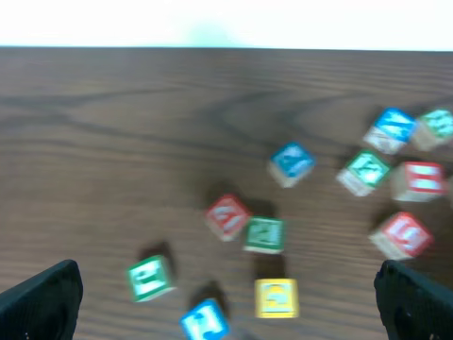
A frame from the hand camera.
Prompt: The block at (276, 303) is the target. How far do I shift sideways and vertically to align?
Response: 4.3 cm right / 13.7 cm down.

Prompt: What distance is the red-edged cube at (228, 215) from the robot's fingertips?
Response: Around 18.6 cm.

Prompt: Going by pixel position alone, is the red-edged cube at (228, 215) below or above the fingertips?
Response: Above.

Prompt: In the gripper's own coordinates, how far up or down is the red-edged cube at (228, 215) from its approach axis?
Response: 8.9 cm down.

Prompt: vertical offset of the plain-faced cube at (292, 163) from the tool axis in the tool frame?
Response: 5.3 cm down.

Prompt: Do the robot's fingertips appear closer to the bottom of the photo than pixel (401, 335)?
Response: No.

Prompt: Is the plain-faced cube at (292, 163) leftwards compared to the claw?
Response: No.

